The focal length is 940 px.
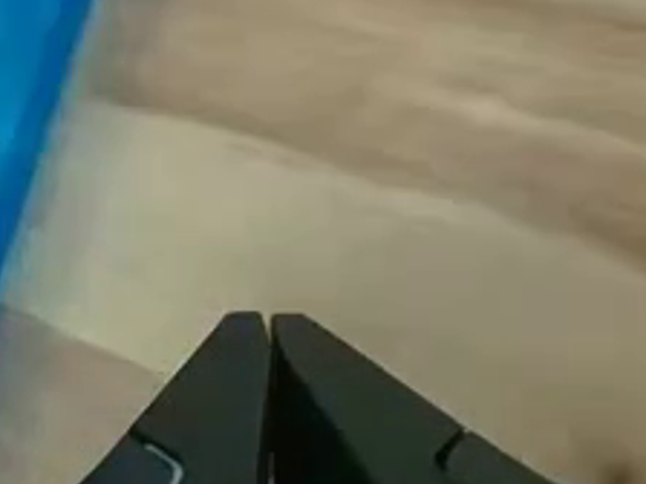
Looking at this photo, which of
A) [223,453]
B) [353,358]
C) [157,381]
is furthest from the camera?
[157,381]

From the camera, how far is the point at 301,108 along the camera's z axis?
109mm

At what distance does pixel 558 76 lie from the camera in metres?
0.102

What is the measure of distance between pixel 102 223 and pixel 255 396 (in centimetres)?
4.4

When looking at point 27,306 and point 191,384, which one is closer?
point 191,384

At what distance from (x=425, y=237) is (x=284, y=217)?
16mm

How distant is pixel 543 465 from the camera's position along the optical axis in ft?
0.346

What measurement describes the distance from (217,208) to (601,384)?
0.153 ft

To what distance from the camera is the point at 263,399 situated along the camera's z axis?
0.270 ft

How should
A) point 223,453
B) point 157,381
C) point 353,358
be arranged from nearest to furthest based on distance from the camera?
point 223,453 → point 353,358 → point 157,381

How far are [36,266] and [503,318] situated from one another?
0.192 feet

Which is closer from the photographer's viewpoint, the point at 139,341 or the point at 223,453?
the point at 223,453

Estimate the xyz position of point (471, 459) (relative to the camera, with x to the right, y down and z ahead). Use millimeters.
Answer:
(11, 16, 73)

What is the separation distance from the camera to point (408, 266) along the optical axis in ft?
0.353

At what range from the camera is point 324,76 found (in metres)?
0.108

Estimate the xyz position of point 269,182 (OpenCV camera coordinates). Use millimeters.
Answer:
(-7, -7, 111)

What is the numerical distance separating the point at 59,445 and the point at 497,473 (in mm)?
69

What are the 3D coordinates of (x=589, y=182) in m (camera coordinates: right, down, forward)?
(0.027, -0.006, 0.102)

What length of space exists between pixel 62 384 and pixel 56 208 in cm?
2.3

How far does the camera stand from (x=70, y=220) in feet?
0.387

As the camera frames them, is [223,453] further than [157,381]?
No

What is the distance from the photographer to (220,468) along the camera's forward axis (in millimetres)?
69

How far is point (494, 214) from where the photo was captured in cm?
10.5
